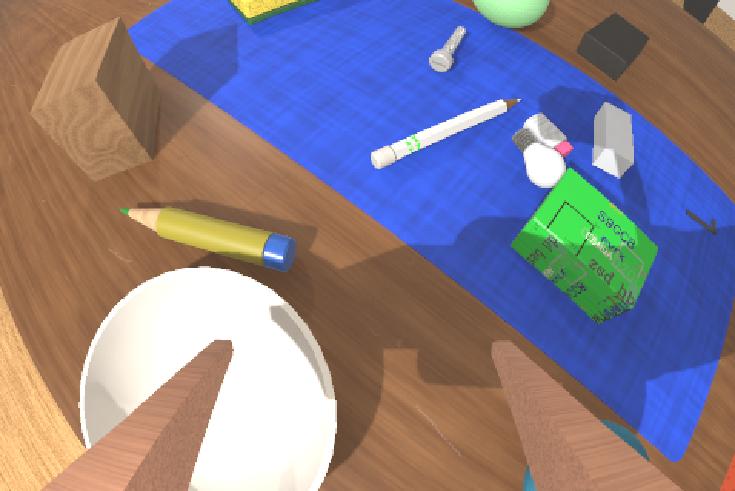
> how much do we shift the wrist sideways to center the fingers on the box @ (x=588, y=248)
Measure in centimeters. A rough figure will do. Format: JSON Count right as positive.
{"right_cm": 10}
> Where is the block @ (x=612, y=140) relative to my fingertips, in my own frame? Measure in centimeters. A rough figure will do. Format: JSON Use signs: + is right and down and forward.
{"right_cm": 16, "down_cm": -8, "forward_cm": 10}
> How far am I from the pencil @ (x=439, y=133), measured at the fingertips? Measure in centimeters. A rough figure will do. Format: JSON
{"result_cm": 13}
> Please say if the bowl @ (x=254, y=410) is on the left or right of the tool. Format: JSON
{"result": "left"}
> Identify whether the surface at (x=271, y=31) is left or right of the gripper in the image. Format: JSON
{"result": "left"}
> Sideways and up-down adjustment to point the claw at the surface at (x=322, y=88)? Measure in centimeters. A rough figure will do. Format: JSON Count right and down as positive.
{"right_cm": -3, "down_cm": -10}
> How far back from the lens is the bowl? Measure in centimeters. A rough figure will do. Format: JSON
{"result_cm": 15}
